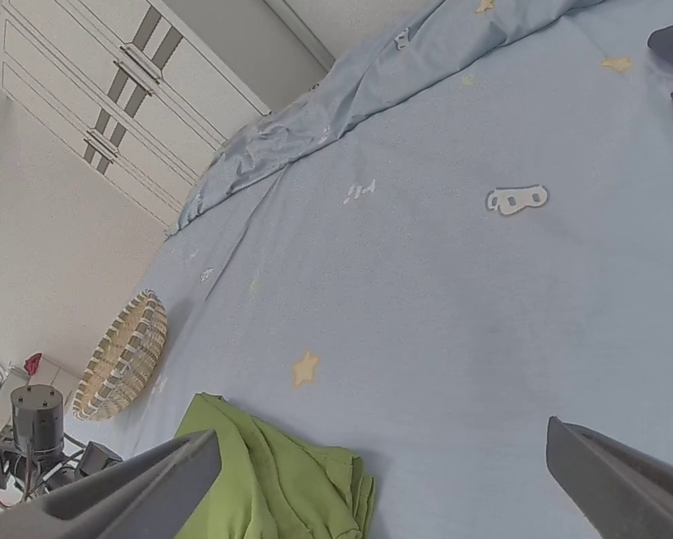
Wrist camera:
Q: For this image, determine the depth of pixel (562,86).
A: Around 29.5 centimetres.
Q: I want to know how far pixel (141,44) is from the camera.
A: Maybe 124.4 centimetres.
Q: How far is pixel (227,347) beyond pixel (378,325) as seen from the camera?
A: Pixel (227,347) is farther by 16.1 centimetres.
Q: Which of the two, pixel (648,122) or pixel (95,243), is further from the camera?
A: It would be pixel (95,243).
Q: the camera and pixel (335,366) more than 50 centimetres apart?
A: no
